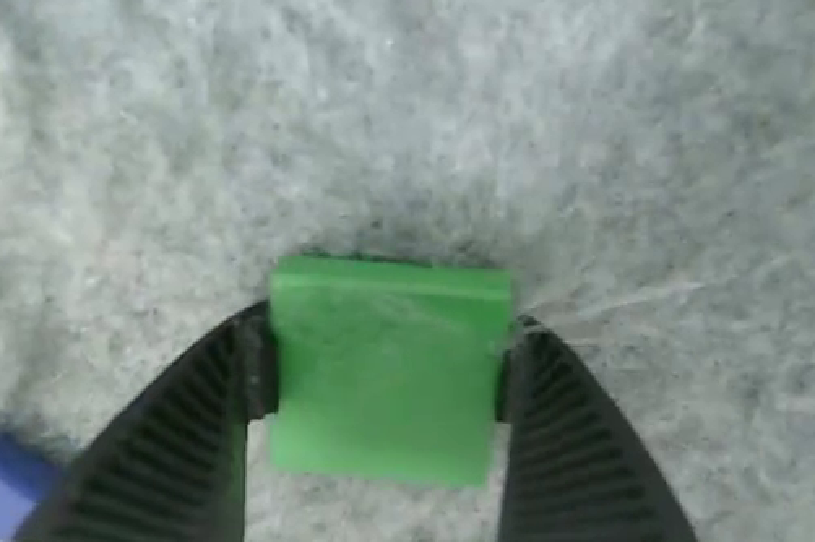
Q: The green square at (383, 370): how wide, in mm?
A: 32 millimeters
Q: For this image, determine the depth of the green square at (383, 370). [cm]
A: 11 centimeters
